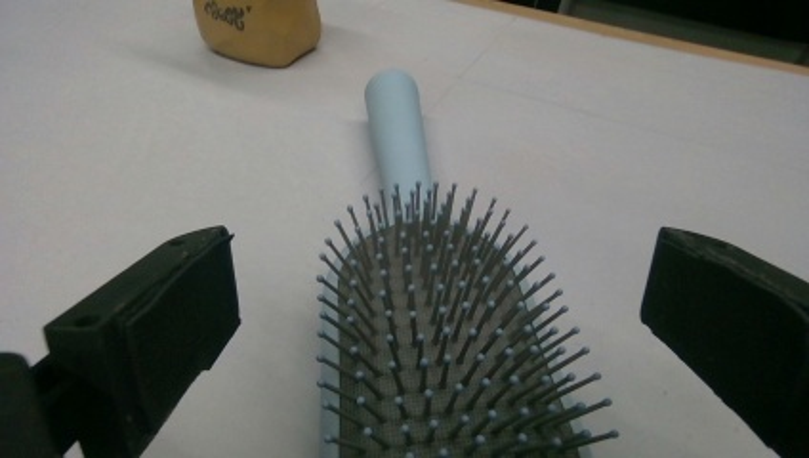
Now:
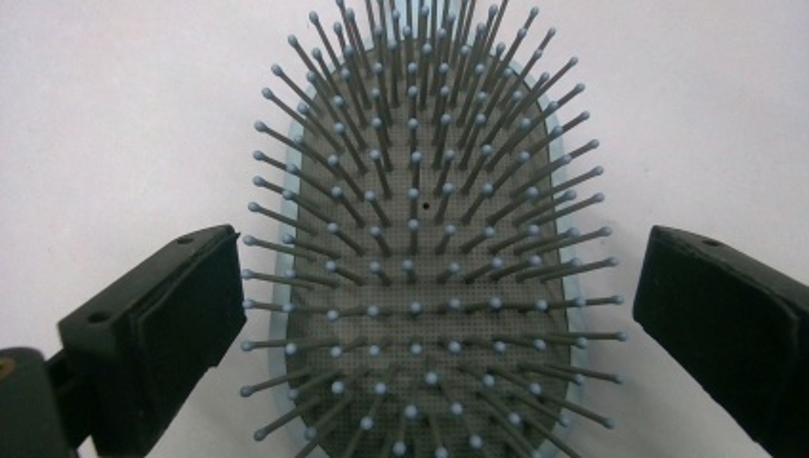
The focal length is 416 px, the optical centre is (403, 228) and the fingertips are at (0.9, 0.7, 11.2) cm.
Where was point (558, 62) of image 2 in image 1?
[516, 227]
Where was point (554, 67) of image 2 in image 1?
[515, 230]
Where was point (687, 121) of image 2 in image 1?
[611, 268]
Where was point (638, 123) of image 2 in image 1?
[579, 269]
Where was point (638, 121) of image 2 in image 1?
[578, 268]
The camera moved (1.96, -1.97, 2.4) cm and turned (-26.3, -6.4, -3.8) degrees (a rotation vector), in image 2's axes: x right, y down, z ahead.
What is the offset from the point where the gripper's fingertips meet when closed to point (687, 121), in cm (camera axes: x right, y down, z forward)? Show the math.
In image 1: (611, 268)
Lens distortion: small
With the camera's turn undone = (611, 268) rotated by (26.3, 6.4, 3.8) degrees = (691, 84)
Disparity in y = 84 - 121 = -37 px
Pixels from centre = 84 - 228 = -144 px
Depth = (focal length * move down - pixels from centre * move ahead) / disparity = (416 * (-1.97) - (-144) * 2.4) / (-37) = (-819.52 - (-345.6)) / (-37) = -473.92 / (-37) = 12.8 cm
Right of the camera = (x - centre x) * depth / focal length = (687 - 403) * 12.8 / 416 = 8.7 cm
Down from the camera = (y - centre y) * depth / focal length = (121 - 228) * 12.8 / 416 = -3.3 cm
Offset = (right, down, depth) - fingertips = (8.7, -3.3, 12.8) - (0.9, 0.7, 11.2) = (7.8, -4.0, 1.6) cm
Is that point where the fingertips would close? no
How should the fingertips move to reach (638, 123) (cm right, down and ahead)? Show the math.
In image 1: (579, 269)
Lens distortion: small
With the camera's turn undone = (579, 269) rotated by (26.3, 6.4, 3.8) degrees = (653, 83)
Disparity in y = 83 - 123 = -40 px
Pixels from centre = 83 - 228 = -145 px
Depth = (focal length * move down - pixels from centre * move ahead) / disparity = (416 * (-1.97) - (-145) * 2.4) / (-40) = (-819.52 - (-348)) / (-40) = -471.52 / (-40) = 11.8 cm
Right of the camera = (x - centre x) * depth / focal length = (638 - 403) * 11.8 / 416 = 6.7 cm
Down from the camera = (y - centre y) * depth / focal length = (123 - 228) * 11.8 / 416 = -3.0 cm
Offset = (right, down, depth) - fingertips = (6.7, -3.0, 11.8) - (0.9, 0.7, 11.2) = (5.8, -3.7, 0.6) cm
Is that point where the fingertips would close? no
